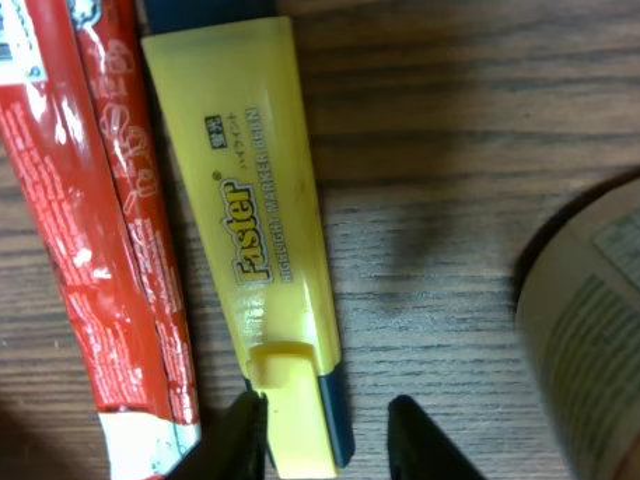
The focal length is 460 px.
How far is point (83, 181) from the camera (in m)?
0.090
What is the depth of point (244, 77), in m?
0.077
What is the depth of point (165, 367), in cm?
11.2
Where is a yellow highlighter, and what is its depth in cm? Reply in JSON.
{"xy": [217, 46], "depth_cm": 7.5}
